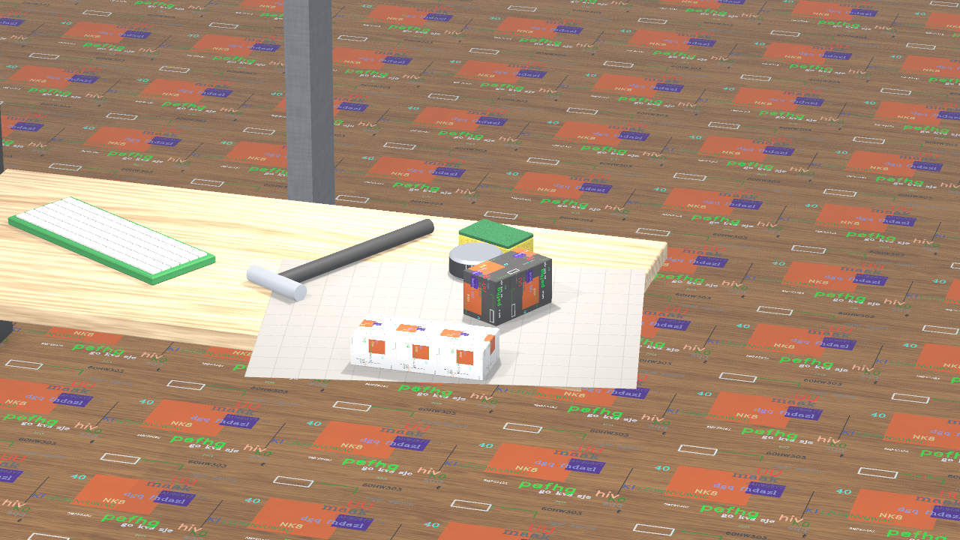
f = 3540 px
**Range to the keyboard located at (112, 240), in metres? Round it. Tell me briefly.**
Roughly 5.6 m from the viewpoint.

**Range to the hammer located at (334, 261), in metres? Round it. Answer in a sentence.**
The hammer located at (334, 261) sits about 5.5 m away.

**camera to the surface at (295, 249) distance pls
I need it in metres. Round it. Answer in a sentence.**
That's 5.6 m.

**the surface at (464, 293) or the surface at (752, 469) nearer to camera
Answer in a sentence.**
It looks like the surface at (464, 293) is nearer.

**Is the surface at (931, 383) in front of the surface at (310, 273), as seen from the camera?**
no

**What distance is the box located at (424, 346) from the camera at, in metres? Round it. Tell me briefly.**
Close to 5.2 m.

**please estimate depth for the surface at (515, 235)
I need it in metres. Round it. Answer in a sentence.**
I'd say 5.6 m.

